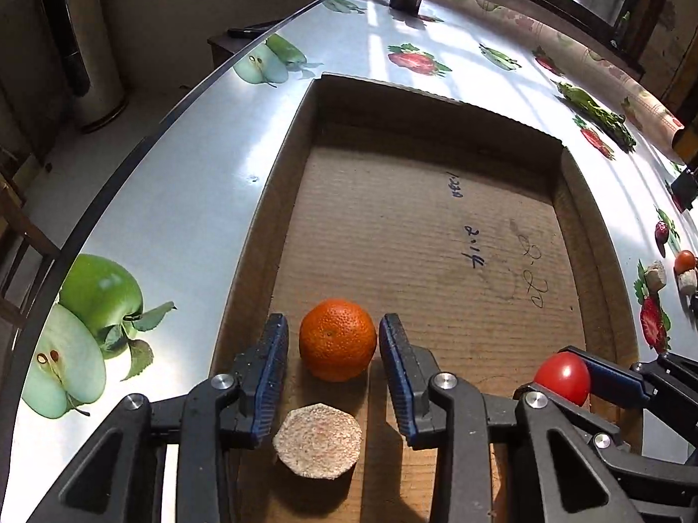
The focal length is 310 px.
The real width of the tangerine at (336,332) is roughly 28 millimeters.
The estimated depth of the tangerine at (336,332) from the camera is 104 millimeters.
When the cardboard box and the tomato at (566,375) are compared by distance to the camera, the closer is the tomato.
